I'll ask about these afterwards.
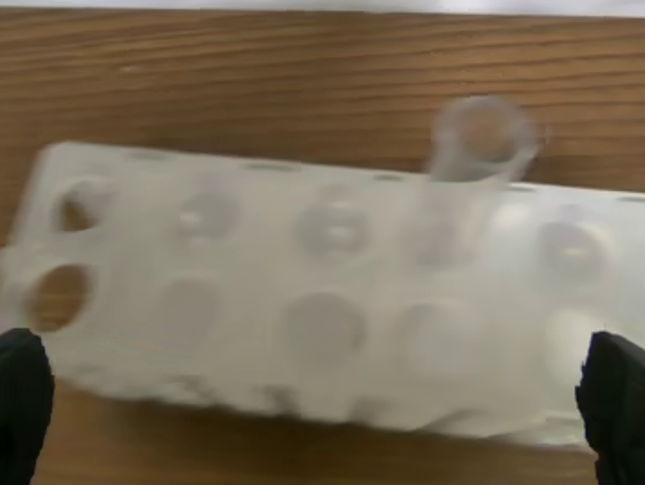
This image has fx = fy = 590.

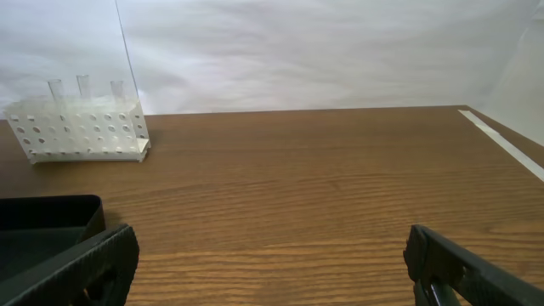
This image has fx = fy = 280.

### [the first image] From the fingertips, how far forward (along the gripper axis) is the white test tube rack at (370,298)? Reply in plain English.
The approach depth from the fingertips to the white test tube rack at (370,298) is about 0.037 metres.

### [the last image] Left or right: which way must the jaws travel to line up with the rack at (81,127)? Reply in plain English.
In the photo, the rack at (81,127) is found to the left of the gripper.

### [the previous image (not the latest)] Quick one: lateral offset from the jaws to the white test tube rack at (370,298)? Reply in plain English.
Measured sideways from the fingers, the position of the white test tube rack at (370,298) is 0.010 metres to the right.

